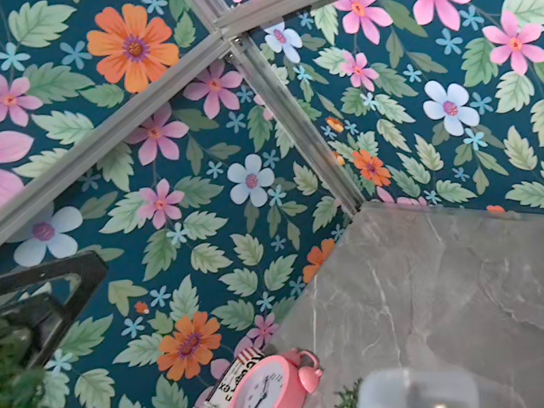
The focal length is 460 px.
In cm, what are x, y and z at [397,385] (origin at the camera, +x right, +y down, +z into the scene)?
(2.1, 2.9, 7.5)

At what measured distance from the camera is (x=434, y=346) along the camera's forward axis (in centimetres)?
57.8

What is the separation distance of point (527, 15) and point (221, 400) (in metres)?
0.655

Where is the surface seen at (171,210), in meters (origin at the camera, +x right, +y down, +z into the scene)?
(-0.148, 0.009, 0.820)

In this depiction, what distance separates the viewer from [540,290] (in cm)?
51.4

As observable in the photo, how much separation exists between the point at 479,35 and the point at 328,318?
0.478 meters

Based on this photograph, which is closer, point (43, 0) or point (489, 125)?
point (489, 125)

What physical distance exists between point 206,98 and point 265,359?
0.413 m

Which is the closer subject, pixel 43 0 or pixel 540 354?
pixel 540 354

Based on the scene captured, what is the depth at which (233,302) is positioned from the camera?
34.72 inches

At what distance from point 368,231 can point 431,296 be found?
0.783 ft

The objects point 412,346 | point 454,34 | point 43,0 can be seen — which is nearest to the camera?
point 454,34

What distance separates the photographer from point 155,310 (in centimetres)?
81.6

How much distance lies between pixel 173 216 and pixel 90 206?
0.376 ft

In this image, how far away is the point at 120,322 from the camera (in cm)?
79.3

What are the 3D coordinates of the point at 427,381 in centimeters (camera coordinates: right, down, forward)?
(2.6, 2.8, 7.4)

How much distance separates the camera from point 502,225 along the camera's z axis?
2.073 feet

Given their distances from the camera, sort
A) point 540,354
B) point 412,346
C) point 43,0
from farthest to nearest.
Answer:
point 43,0 → point 412,346 → point 540,354

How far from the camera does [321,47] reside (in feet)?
2.285

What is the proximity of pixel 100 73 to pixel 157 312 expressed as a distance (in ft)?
1.149

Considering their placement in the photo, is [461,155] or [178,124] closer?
[461,155]

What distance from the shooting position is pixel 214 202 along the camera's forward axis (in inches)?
33.52

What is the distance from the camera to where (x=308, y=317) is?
2.648 ft
